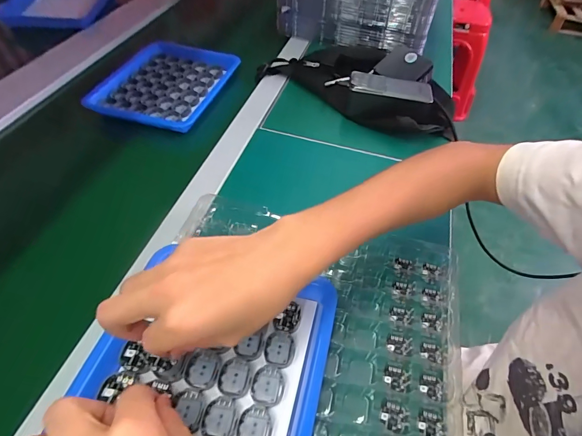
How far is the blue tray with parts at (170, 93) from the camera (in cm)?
54.9
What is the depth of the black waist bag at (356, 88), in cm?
56.1
